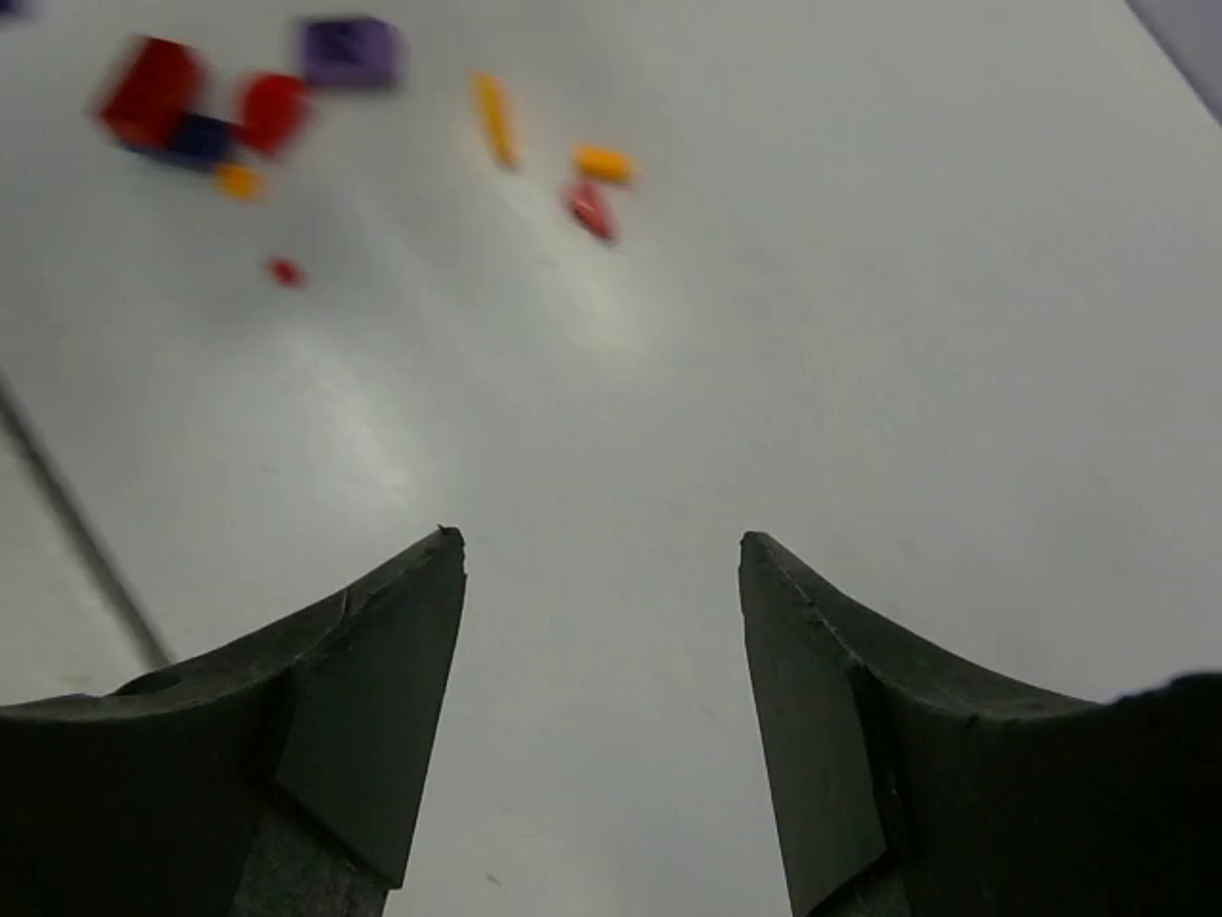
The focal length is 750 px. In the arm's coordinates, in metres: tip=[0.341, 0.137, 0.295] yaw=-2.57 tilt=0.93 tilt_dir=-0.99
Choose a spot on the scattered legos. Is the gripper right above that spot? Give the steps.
Scattered legos: pixel (270, 107)
Where the gripper would land: (631, 512)
Error right in the image ≈ -0.219 m
Error up in the image ≈ 0.243 m
Image right, in the arm's axes = (cos(yaw), sin(yaw)) = (cos(-2.57), sin(-2.57)) = (-0.841, -0.541)
Image up, in the arm's axes = (-sin(yaw), cos(yaw)) = (0.541, -0.841)
Move = error right × image right + error up × image up = -0.219 × (-0.841, -0.541) + 0.243 × (0.541, -0.841) = (0.316, -0.086) m
Goal = tip + move = (0.341, 0.137) + (0.316, -0.086) = (0.657, 0.051) m
Length of the move = √(0.316² + (-0.086)²) = 0.327 m
Lined up (within 0.02 m)? 0.327 ≥ 0.02, so no
